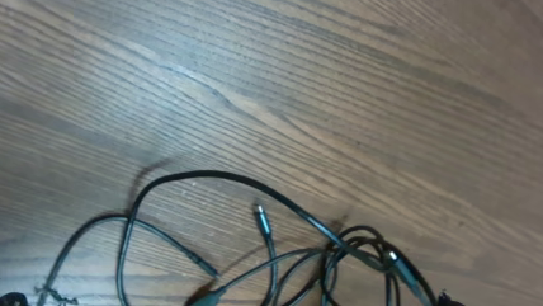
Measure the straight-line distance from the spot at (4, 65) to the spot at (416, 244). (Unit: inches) Roughly 16.5in
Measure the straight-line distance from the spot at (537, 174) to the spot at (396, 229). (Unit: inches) Roughly 8.4in
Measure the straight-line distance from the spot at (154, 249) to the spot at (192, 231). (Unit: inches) Roughly 1.4in
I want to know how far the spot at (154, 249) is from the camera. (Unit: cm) Roughly 33.5cm
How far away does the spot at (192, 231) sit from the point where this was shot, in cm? Roughly 34.7cm
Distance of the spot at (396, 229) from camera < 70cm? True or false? True
